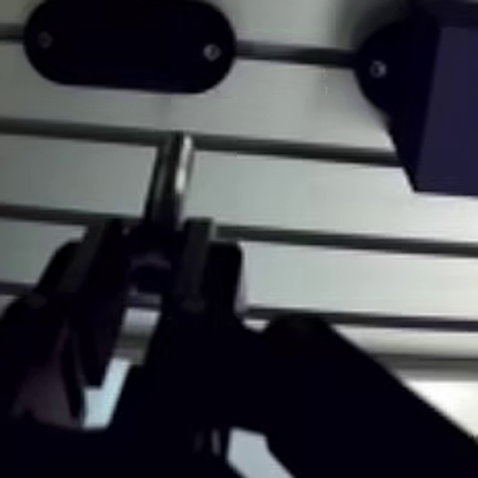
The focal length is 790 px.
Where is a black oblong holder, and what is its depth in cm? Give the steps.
Position in the image: (108, 40)
Opposite edges: (25, 32), (235, 50)
Size in pixels = √((235 − 25)² + (50 − 32)²) = 211 px
Real size ≈ 10.3 cm
Depth = focal length × real size ÷ size in pixels = 790 × 10.3 ÷ 211 = 38.6 cm
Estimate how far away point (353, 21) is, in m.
0.380
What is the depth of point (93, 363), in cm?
14.5
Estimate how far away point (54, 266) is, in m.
0.158
